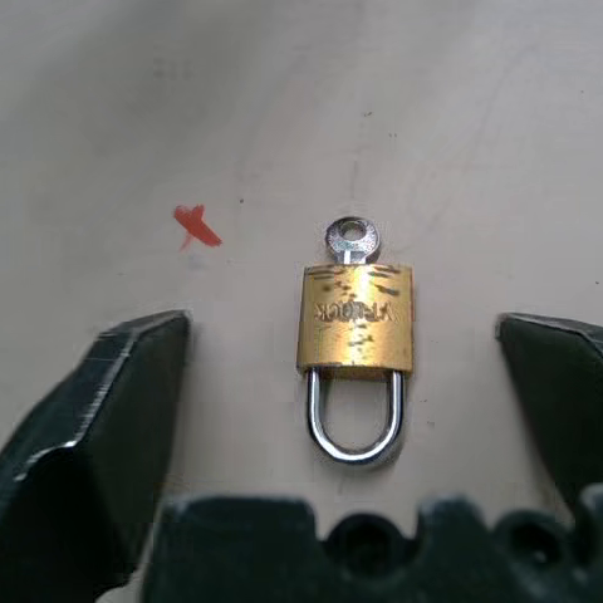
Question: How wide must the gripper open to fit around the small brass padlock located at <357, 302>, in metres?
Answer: 0.023

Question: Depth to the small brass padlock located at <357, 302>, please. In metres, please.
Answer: 0.101

